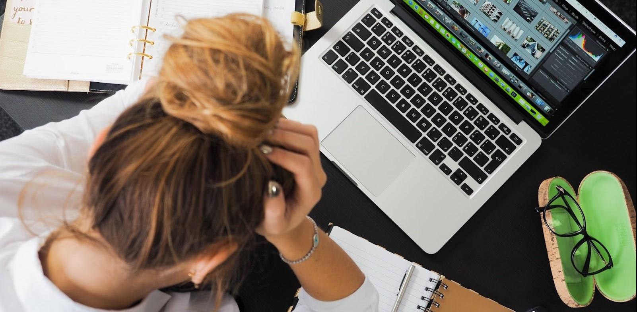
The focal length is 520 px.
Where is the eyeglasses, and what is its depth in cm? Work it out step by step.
Pixel: (573, 227)
Edges: (552, 198), (601, 271)
Span in pixels = √((601 − 552)² + (271 − 198)²) = 88 px
Real span ≈ 11.4 cm
Depth = focal length × real span ÷ span in pixels = 520 × 11.4 ÷ 88 = 67.4 cm
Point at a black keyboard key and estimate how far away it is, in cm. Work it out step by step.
Pixel: (393, 116)
Edges: (368, 93), (417, 139)
Span in pixels = √((417 − 368)² + (139 − 93)²) = 67 px
Real span ≈ 9.2 cm
Depth = focal length × real span ÷ span in pixels = 520 × 9.2 ÷ 67 = 71.4 cm
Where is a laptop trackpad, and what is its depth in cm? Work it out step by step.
Pixel: (368, 151)
Edges: (339, 124), (397, 177)
Span in pixels = √((397 − 339)² + (177 − 124)²) = 79 px
Real span ≈ 10.6 cm
Depth = focal length × real span ÷ span in pixels = 520 × 10.6 ÷ 79 = 69.8 cm
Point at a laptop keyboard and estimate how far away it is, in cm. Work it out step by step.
Pixel: (422, 101)
Edges: (346, 32), (497, 168)
Span in pixels = √((497 − 346)² + (168 − 32)²) = 203 px
Real span ≈ 27.9 cm
Depth = focal length × real span ÷ span in pixels = 520 × 27.9 ÷ 203 = 71.5 cm
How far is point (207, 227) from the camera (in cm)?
43.6
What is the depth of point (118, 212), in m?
0.43
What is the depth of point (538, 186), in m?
0.72
